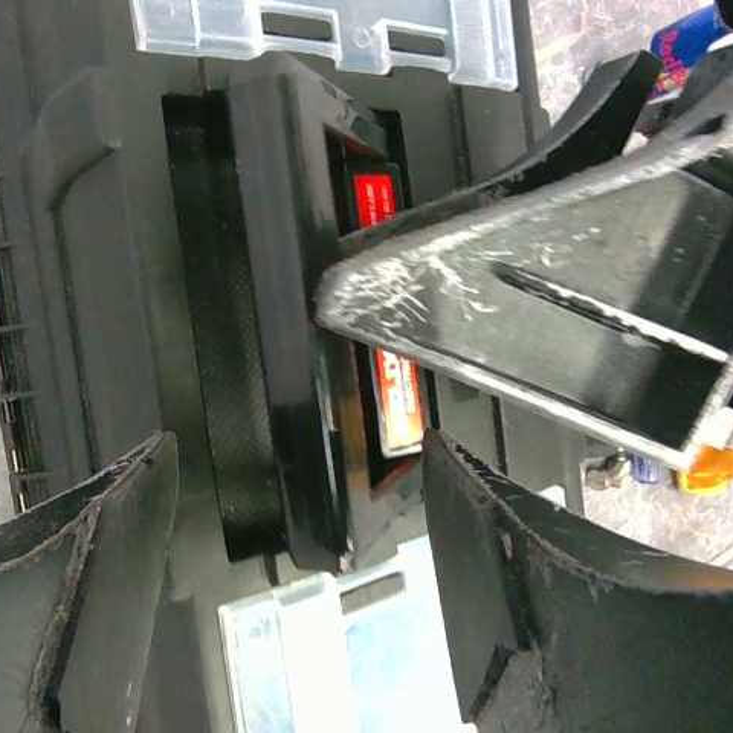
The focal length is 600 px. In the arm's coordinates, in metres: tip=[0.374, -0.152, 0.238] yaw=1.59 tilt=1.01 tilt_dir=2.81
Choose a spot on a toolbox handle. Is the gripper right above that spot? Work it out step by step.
Toolbox handle: pixel (268, 351)
Going straight down, the gripper lands at: (298, 447)
Error right in the picture ≈ -0.012 m
Error up in the picture ≈ 0.023 m
Picture right, in the arm's axes = (cos(yaw), sin(yaw)) = (cos(1.59), sin(1.59)) = (-0.019, 1.000)
Picture up, in the arm's axes = (-sin(yaw), cos(yaw)) = (-1.000, -0.019)
Move = error right × picture right + error up × picture up = -0.012 × (-0.019, 1.000) + 0.023 × (-1.000, -0.019) = (-0.023, -0.012) m
Goal = tip + move = (0.374, -0.152) + (-0.023, -0.012) = (0.351, -0.164) m
Distance to move = √((-0.023)² + (-0.012)²) = 0.026 m
Lined up (within 0.02 m)? 0.026 ≥ 0.02, so no
